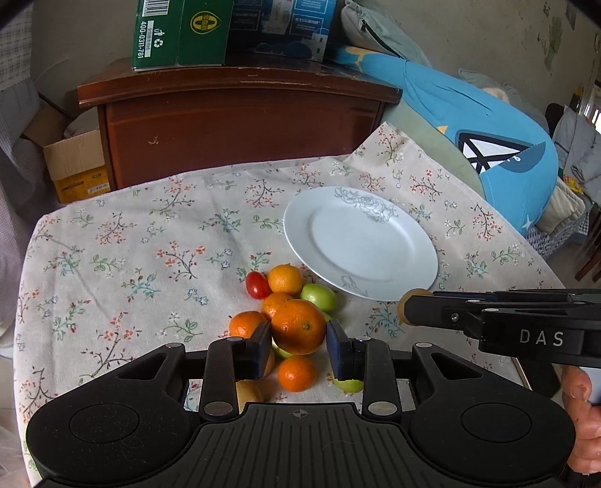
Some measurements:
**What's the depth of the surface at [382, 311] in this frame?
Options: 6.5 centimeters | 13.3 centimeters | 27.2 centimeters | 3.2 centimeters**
27.2 centimeters

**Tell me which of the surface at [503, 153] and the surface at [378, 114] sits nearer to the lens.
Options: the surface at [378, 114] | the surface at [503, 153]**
the surface at [503, 153]

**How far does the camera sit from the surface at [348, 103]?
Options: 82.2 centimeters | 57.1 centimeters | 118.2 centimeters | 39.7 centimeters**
39.7 centimeters

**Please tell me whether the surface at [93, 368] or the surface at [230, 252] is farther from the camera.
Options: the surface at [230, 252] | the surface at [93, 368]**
the surface at [230, 252]

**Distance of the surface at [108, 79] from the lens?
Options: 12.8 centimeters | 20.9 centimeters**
20.9 centimeters

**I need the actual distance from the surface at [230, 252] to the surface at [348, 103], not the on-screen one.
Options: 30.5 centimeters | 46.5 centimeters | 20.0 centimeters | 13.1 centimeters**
30.5 centimeters

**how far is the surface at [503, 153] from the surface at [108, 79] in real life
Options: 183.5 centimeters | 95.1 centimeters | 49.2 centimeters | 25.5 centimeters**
49.2 centimeters

